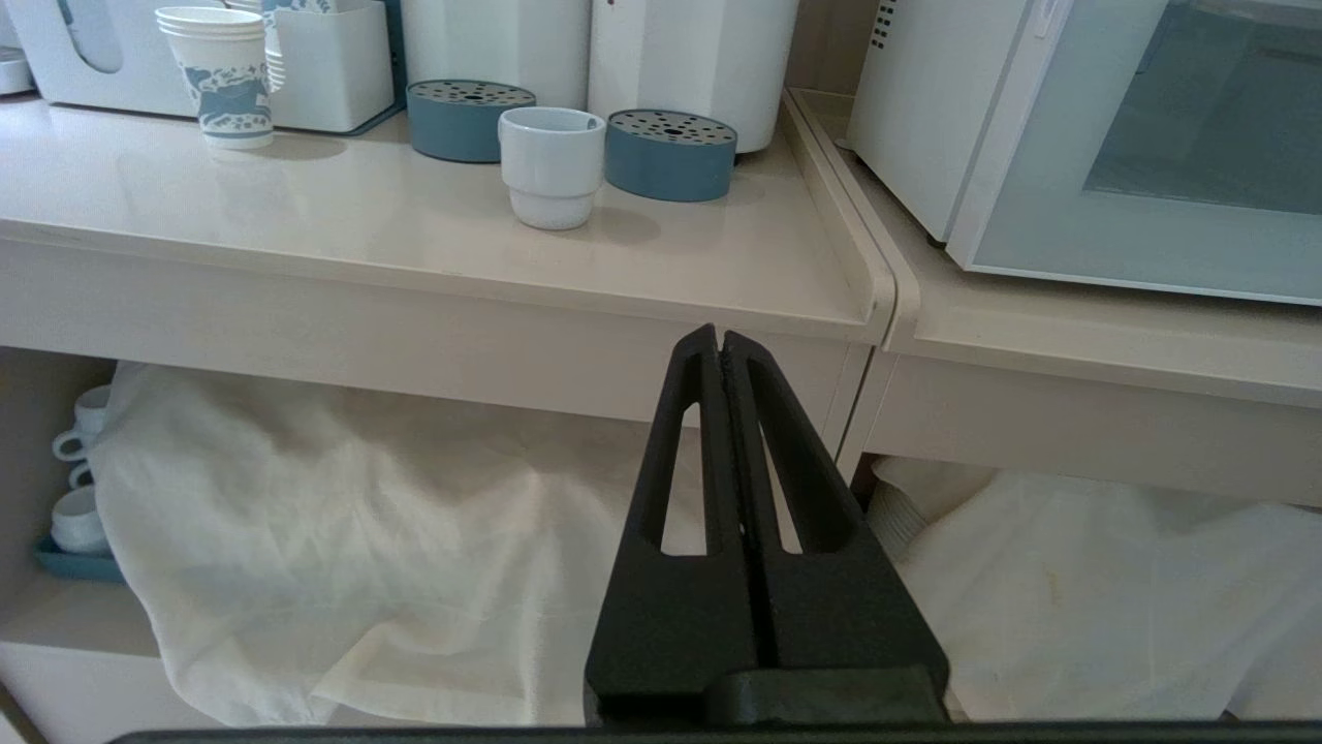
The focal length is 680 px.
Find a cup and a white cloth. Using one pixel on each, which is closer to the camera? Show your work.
Cup: pixel (553, 137), depth ≈ 45.7 cm
White cloth: pixel (365, 535), depth ≈ 69.8 cm
Depths: 45.7 < 69.8
Answer: cup
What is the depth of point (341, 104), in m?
0.619
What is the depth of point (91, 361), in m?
0.789
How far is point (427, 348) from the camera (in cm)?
46.1
